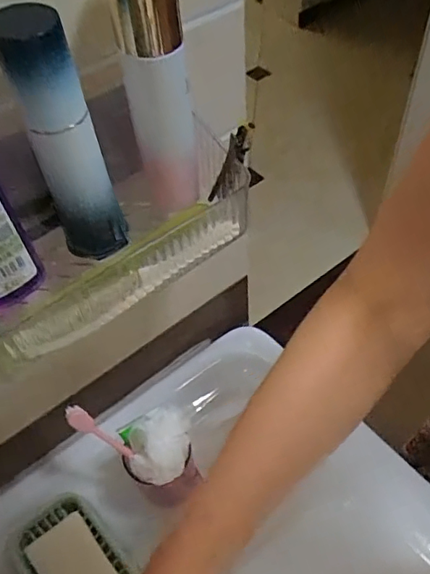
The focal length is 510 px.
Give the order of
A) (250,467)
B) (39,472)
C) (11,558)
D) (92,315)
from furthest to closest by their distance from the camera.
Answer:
(39,472) > (11,558) > (92,315) > (250,467)

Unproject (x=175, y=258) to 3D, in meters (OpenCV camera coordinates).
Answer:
(-0.028, -0.019, 0.369)

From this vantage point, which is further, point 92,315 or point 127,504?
point 127,504

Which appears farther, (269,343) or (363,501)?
(269,343)

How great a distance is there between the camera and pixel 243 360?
2.061ft

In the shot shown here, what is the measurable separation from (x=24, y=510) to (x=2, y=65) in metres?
0.427

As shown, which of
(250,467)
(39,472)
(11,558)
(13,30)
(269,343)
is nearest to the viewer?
(13,30)

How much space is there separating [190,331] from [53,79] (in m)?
0.372

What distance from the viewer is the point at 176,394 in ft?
1.977

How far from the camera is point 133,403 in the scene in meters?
0.591

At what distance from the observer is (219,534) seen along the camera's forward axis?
0.941ft

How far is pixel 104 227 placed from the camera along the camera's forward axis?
1.260 ft

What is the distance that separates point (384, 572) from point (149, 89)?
0.517 meters

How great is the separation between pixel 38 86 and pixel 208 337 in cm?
39.9

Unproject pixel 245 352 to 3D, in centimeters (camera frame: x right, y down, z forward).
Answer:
(3.9, 8.4, 63.6)

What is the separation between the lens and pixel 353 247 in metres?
1.776

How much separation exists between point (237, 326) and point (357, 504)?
0.261 metres

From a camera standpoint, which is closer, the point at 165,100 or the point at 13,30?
the point at 13,30

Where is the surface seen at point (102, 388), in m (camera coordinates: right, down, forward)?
(-0.126, 0.115, 0.569)

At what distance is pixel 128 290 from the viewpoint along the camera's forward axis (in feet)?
1.157

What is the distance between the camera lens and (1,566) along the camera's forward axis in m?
0.480

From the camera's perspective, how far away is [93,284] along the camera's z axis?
36.2 cm

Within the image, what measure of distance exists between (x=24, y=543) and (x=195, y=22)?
492 millimetres
